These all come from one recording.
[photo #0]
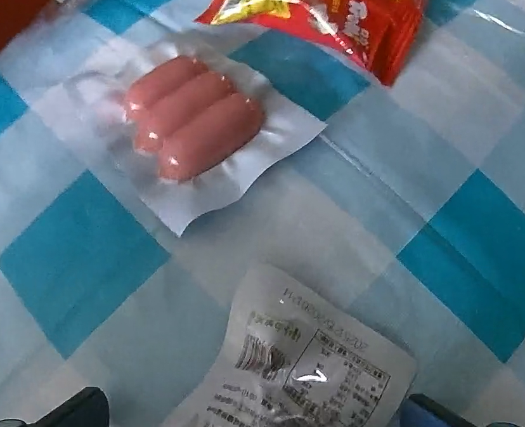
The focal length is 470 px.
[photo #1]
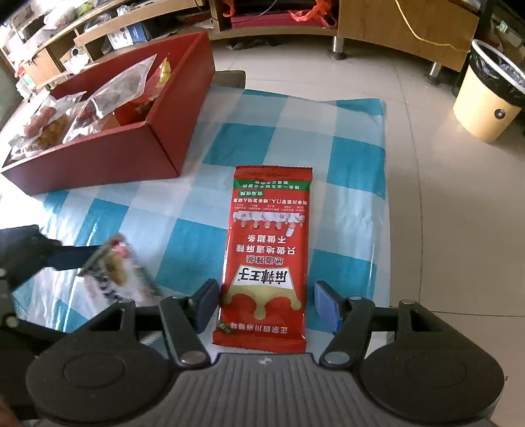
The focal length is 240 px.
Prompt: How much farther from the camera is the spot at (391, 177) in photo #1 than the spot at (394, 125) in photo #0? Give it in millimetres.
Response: 310 mm

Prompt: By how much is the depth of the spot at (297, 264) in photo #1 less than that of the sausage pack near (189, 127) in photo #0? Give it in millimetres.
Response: 28 mm

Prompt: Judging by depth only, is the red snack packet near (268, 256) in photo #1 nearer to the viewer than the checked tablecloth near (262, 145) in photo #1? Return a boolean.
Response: True

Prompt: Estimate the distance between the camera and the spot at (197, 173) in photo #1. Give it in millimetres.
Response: 208 mm

